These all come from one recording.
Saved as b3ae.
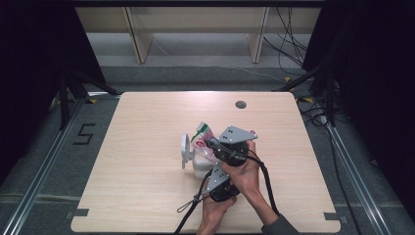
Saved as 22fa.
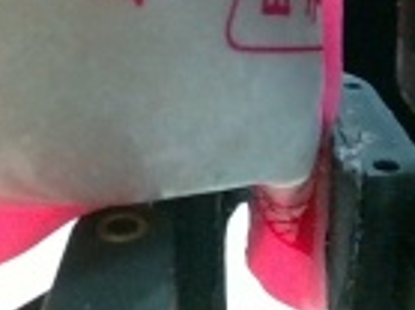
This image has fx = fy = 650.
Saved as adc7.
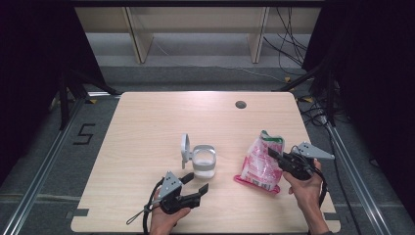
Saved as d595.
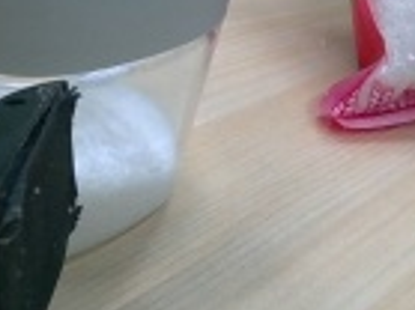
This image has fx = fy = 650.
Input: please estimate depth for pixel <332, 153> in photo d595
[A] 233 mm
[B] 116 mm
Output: [A] 233 mm
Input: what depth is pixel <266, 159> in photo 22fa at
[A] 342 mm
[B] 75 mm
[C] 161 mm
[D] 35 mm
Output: [B] 75 mm
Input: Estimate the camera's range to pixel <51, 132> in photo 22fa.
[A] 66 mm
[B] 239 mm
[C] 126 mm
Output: [A] 66 mm
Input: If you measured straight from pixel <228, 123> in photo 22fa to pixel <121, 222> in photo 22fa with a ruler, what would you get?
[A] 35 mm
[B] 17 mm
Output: [B] 17 mm
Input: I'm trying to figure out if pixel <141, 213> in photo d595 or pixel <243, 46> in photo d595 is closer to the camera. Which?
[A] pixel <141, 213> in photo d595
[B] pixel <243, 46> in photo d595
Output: [A] pixel <141, 213> in photo d595
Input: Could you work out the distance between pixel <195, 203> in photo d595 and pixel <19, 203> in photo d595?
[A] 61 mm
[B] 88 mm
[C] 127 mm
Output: [C] 127 mm
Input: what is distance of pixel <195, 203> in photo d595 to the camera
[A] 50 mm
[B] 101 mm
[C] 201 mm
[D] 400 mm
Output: [C] 201 mm
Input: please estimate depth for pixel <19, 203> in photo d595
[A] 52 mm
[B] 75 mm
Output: [B] 75 mm
